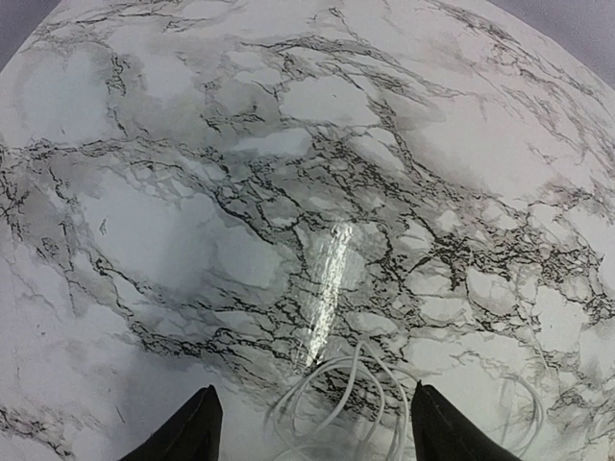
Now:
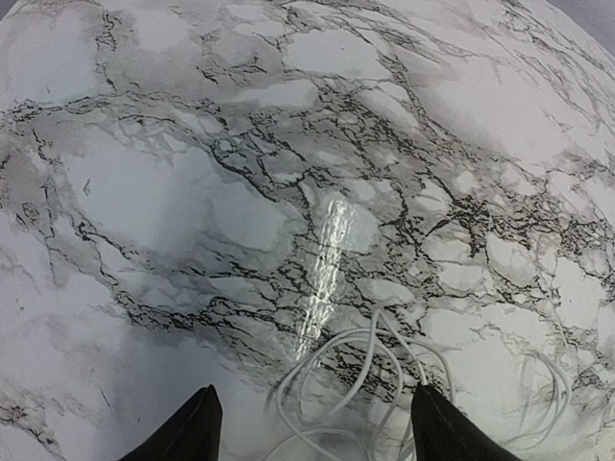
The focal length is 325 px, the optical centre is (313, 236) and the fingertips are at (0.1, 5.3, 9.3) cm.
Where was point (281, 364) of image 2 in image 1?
[278, 387]
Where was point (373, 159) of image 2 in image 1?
[361, 203]
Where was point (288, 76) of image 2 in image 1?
[285, 124]
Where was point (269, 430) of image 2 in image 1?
[267, 445]
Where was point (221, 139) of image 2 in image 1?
[224, 186]
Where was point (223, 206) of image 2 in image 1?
[226, 248]
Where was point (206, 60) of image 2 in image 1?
[209, 108]
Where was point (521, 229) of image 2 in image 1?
[501, 261]
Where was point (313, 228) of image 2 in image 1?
[306, 267]
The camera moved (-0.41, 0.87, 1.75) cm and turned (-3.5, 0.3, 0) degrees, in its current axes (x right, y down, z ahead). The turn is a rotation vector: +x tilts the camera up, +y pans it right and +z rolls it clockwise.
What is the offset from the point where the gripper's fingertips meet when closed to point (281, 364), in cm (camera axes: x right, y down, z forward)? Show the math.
In image 1: (278, 387)
Lens distortion: too large to triangulate
Estimated depth: about 12.2 cm
Right of the camera: about -1.3 cm
Down from the camera: about 5.1 cm
Offset = (right, down, depth) - fingertips = (-1.3, 5.1, 12.2) - (0.1, 5.3, 9.3) = (-1.4, -0.2, 2.9) cm
Is that point where the fingertips would close? no
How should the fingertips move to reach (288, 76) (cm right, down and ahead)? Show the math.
In image 1: (285, 124)
Lens distortion: too large to triangulate
Estimated depth: about 15.0 cm
Right of the camera: about -1.3 cm
Down from the camera: about -8.1 cm
Offset = (right, down, depth) - fingertips = (-1.3, -8.1, 15.0) - (0.1, 5.3, 9.3) = (-1.4, -13.4, 5.7) cm
Is that point where the fingertips would close? no
